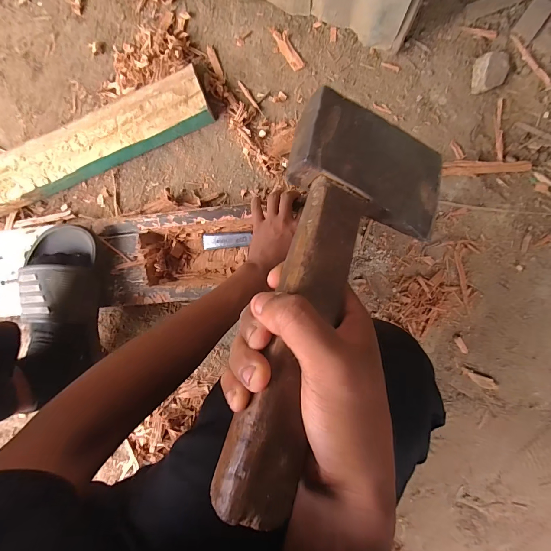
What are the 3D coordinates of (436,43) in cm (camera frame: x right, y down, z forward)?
(24.7, -35.6, 48.7)

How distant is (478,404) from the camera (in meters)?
0.51

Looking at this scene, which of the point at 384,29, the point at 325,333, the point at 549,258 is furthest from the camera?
the point at 549,258

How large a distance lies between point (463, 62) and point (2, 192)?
77.2 centimetres

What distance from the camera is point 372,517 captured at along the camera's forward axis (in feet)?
0.48

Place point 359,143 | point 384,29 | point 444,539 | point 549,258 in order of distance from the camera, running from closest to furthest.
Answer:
point 359,143, point 384,29, point 549,258, point 444,539

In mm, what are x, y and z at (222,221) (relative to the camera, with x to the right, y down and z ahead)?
(-82, -82, 486)

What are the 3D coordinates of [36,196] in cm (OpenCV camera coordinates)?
(-41.5, -13.7, 55.2)

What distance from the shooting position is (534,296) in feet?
1.61

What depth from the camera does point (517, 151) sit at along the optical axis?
0.49m

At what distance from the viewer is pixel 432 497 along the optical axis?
0.53 metres

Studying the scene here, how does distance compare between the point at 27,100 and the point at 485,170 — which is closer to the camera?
the point at 485,170

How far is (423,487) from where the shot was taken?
0.54 meters

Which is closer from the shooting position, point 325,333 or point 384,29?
point 325,333

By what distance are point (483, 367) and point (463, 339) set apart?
0.06 metres

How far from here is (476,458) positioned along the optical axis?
52.0 cm

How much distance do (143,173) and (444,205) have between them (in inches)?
19.77

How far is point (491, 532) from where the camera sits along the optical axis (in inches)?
20.82

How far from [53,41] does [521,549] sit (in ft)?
3.85

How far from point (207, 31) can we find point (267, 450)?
621 mm

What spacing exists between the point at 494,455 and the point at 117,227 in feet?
2.33

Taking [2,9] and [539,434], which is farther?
[2,9]

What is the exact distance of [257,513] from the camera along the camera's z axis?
5.44 inches
